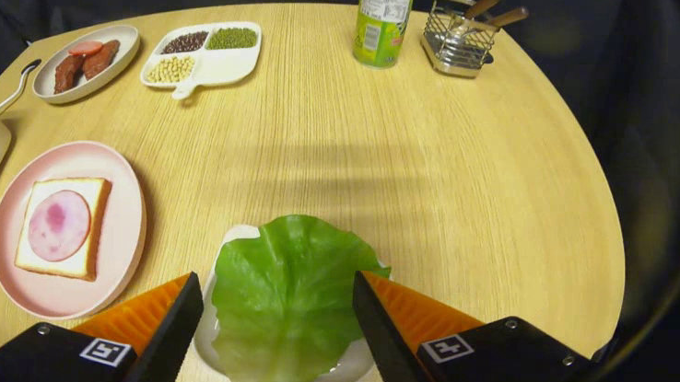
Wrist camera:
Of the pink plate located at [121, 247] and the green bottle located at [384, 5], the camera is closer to the pink plate.
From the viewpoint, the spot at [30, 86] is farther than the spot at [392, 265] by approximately 6.5 cm.
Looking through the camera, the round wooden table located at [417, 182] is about 27.3 cm away.
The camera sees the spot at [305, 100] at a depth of 31.7 cm.
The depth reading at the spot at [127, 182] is 22.7 cm.
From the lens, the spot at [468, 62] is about 34.0 cm away.
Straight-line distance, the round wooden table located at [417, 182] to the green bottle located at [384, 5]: 21.6 cm.
